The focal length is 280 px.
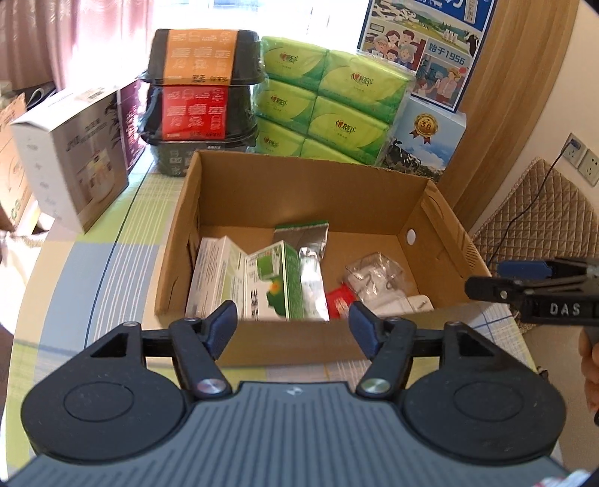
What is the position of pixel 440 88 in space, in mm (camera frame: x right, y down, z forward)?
(280, -287, 424)

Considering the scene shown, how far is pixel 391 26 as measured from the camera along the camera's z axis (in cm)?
36.4

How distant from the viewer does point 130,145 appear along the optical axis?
42.4 centimetres

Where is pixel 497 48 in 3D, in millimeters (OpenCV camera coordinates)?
(511, -476, 432)

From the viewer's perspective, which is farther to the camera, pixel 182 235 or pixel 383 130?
pixel 383 130

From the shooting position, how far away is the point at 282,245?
0.30 m

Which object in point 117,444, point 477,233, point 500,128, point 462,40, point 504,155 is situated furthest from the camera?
point 477,233

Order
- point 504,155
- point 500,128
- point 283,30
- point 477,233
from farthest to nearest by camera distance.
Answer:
point 283,30, point 477,233, point 504,155, point 500,128

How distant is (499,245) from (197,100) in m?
0.98

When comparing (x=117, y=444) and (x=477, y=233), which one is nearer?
(x=117, y=444)

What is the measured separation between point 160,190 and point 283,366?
34.9 cm

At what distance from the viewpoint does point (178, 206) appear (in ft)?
0.81

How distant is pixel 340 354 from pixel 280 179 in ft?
0.74

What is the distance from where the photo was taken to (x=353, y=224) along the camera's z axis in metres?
0.44

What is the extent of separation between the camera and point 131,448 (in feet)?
0.11

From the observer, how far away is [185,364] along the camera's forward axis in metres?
0.07

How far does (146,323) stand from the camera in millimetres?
288

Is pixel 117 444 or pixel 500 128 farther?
pixel 500 128

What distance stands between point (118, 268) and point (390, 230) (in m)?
0.43

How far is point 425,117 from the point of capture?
1.456 feet

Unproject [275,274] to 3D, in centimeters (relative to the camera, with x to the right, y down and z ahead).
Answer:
(-1.9, 3.7, 28.7)

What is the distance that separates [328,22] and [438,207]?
1.41m

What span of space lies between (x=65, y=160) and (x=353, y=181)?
38.9cm
